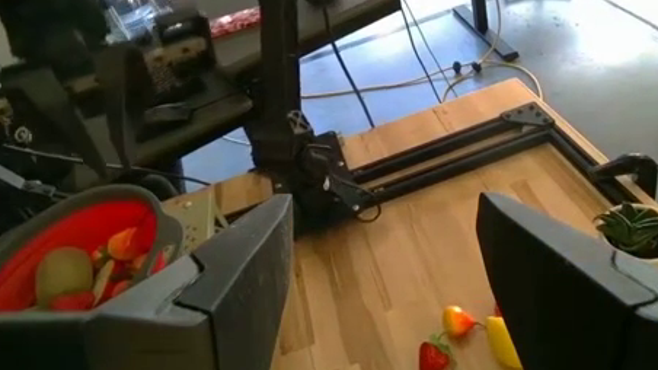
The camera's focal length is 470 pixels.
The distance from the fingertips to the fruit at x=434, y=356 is 43.5 centimeters.
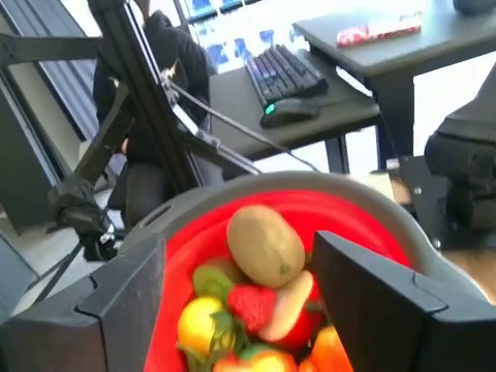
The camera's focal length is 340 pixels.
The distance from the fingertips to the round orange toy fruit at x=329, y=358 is 11.1 centimeters.
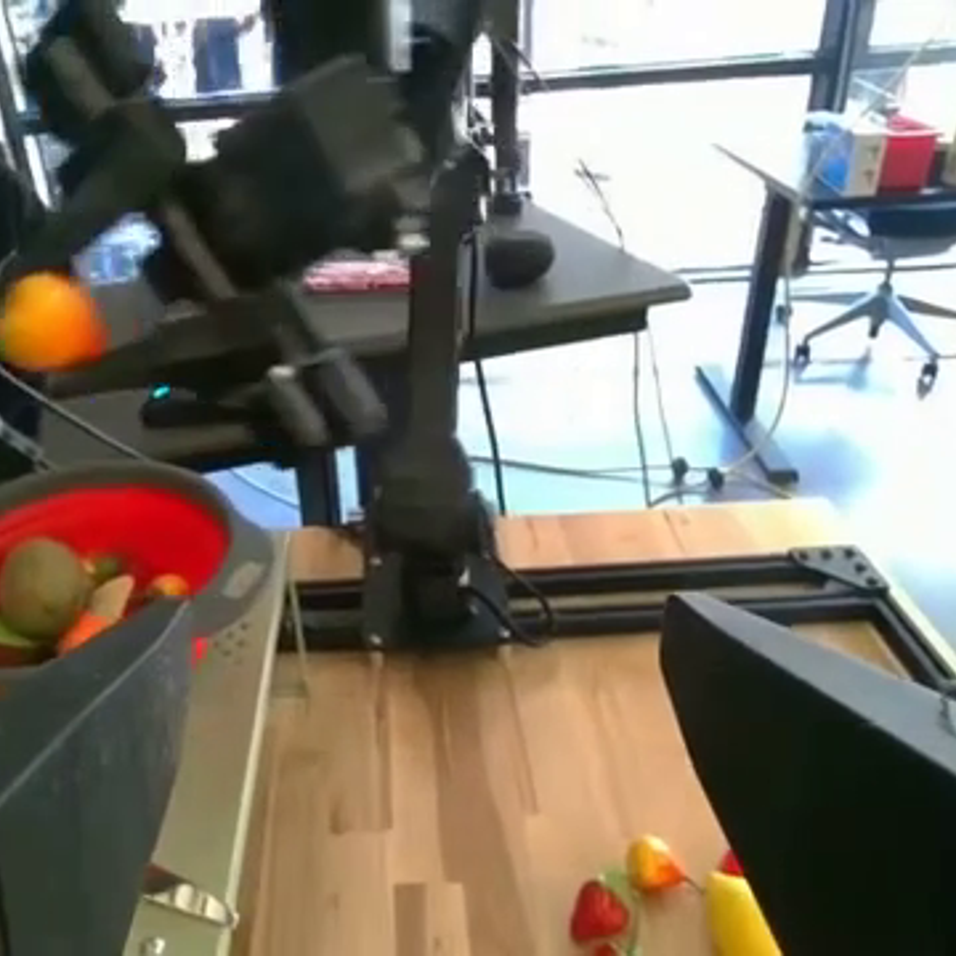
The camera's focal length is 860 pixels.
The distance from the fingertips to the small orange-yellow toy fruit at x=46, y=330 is 19.7 centimeters.
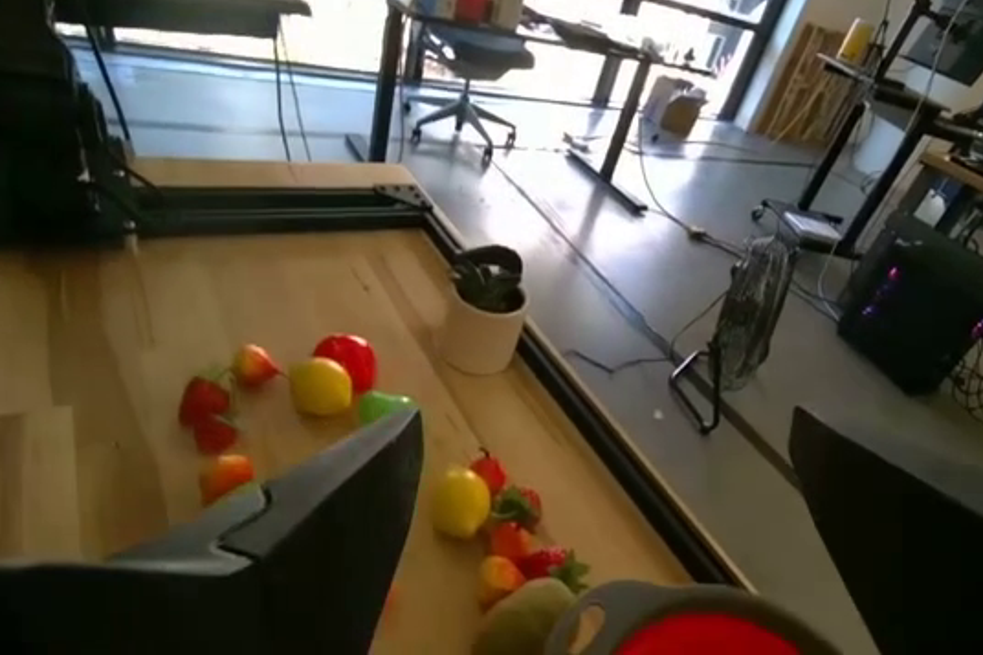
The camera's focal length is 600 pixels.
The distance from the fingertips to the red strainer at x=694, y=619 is 28.5 centimeters.
